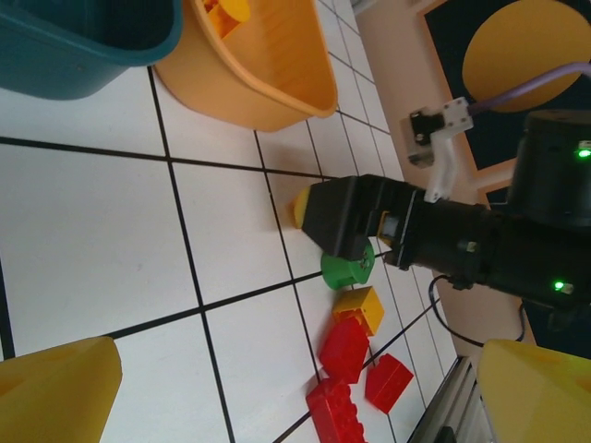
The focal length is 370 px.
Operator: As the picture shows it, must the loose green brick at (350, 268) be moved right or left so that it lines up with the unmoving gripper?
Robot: left
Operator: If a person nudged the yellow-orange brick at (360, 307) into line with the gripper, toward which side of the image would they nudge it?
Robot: left
